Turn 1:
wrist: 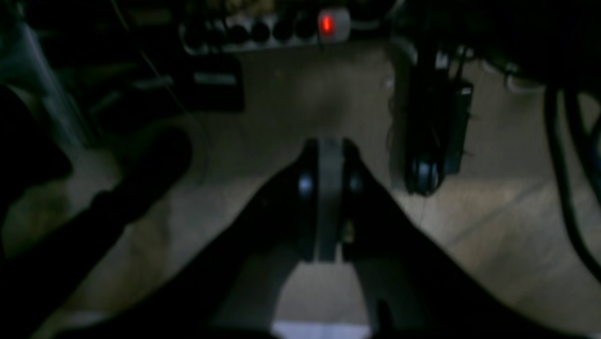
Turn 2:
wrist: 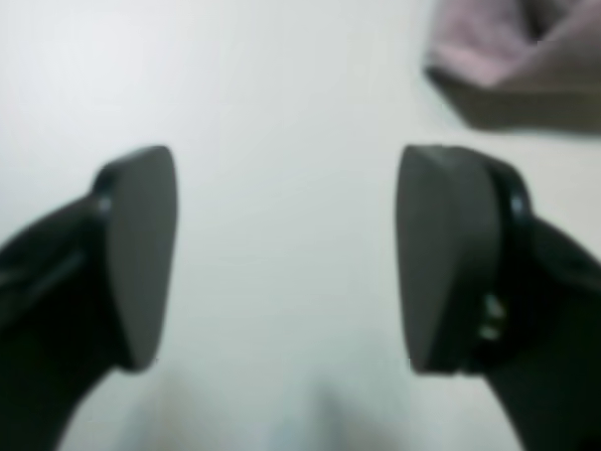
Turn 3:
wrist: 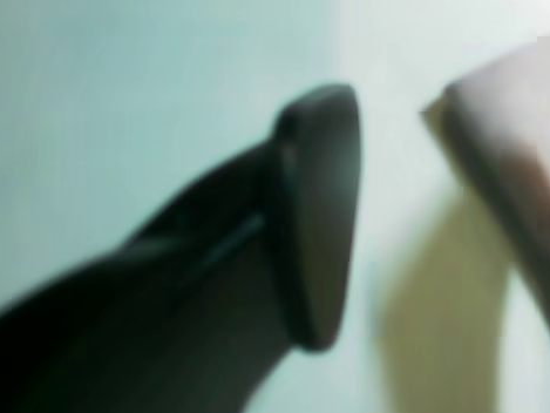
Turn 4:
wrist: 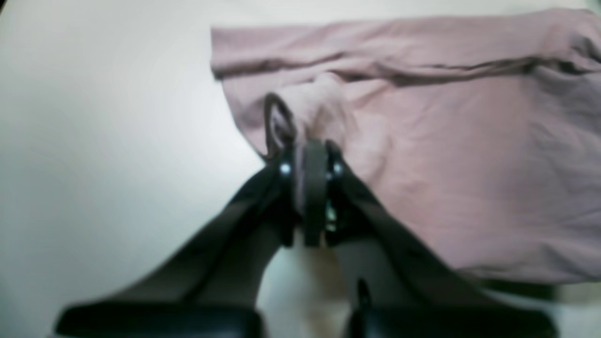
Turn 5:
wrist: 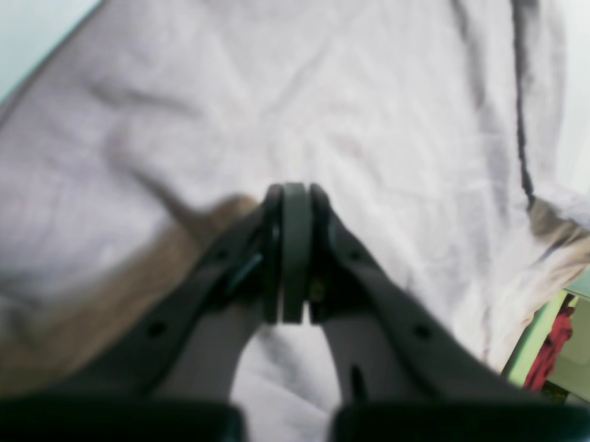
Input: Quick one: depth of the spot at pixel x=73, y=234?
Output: 9 cm
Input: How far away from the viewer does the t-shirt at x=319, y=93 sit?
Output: 14 cm
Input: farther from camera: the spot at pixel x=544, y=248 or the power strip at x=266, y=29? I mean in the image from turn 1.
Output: The spot at pixel x=544, y=248
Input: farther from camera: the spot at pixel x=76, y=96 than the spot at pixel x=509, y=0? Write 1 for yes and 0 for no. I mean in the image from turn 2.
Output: 0
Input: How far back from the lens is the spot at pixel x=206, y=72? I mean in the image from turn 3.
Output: 17 cm
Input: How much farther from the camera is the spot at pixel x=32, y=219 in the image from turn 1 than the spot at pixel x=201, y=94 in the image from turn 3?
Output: 81 cm
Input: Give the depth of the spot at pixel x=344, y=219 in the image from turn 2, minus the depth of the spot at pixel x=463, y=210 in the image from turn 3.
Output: 8 cm
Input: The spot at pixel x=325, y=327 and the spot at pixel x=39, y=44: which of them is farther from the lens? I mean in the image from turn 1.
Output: The spot at pixel x=325, y=327
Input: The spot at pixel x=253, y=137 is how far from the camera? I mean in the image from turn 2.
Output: 22 cm
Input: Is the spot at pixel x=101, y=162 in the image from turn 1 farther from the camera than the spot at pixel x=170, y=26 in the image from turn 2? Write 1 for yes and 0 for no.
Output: 1
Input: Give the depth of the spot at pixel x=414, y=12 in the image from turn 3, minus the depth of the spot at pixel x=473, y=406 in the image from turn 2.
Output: -8 cm
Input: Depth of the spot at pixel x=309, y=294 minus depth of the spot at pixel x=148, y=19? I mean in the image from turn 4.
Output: -5 cm
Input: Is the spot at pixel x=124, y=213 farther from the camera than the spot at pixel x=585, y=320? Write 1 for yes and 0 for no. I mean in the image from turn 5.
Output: 0
